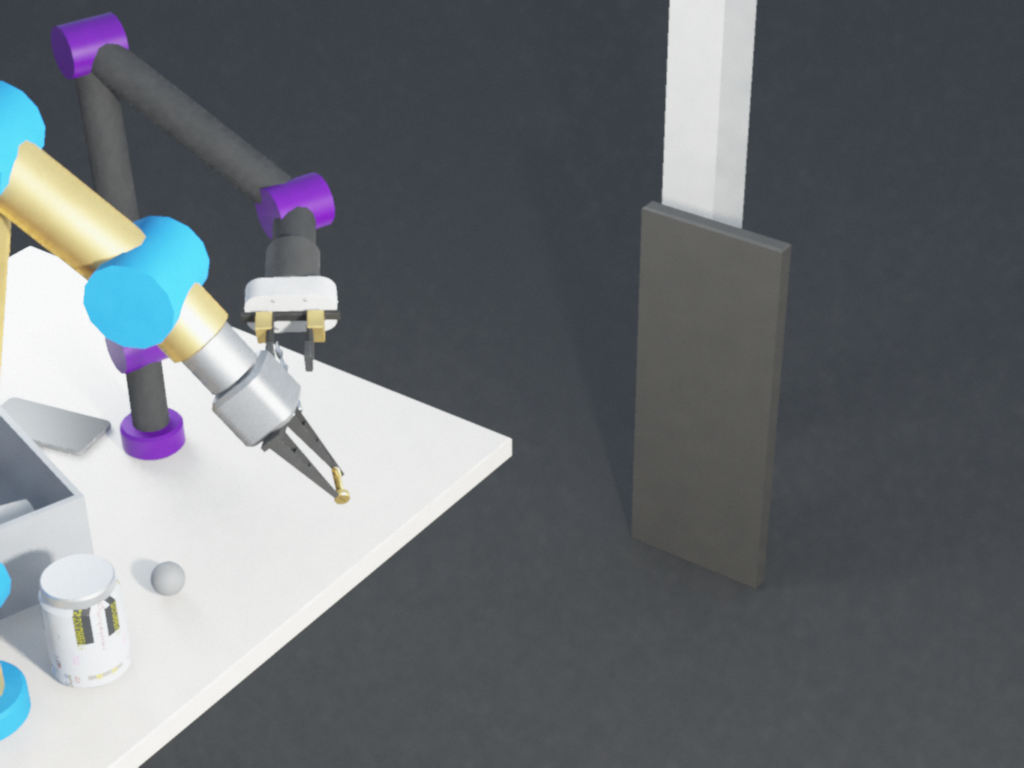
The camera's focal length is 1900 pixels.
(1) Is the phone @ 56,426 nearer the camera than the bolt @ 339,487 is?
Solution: No.
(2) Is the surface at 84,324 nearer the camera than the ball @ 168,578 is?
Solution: No.
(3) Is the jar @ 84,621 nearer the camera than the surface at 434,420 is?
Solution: Yes.
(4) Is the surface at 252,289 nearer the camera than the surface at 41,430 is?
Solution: Yes.
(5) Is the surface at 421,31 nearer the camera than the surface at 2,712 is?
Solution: No.
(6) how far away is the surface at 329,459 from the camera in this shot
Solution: 1.77m.
